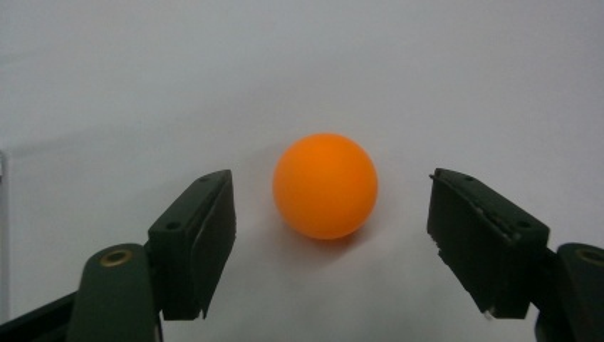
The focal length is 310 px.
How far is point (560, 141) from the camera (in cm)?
16.5
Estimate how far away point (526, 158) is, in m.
0.16
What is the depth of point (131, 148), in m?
0.14
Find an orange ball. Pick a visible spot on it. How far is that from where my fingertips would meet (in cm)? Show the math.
Where the fingertips would meet: at (328, 191), depth ≈ 11.4 cm
Orange ball: at (325, 185), depth ≈ 10.5 cm
Forward = object depth − fingertip depth = 10.5 − 11.4 = -0.9 cm
Right of the fingertips ≈ -0.2 cm
Down from the fingertips ≈ -0.2 cm
Straight-line distance = √(forward² + right² + down²) = √((-0.9)² + (-0.2)² + (-0.2)²) = 0.9 cm
